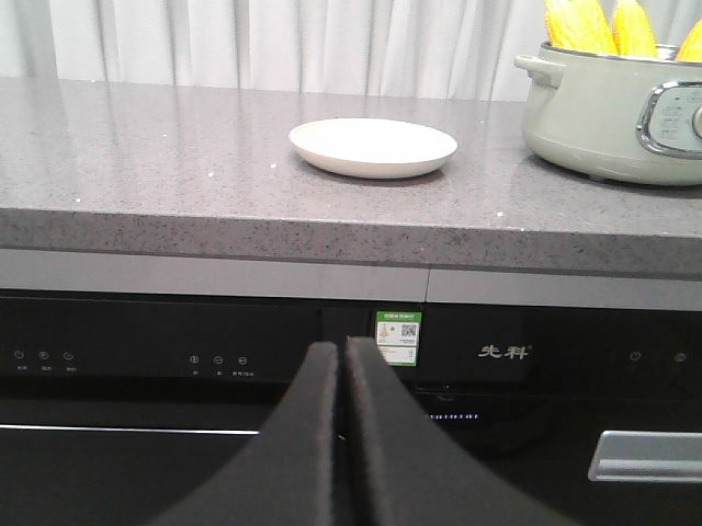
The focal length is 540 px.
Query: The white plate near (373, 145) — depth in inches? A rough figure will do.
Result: It's roughly 27 in from the lens.
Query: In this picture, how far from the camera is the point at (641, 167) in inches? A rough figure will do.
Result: Roughly 22 in from the viewpoint.
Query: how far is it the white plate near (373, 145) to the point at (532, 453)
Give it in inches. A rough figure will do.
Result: Roughly 16 in in a straight line.
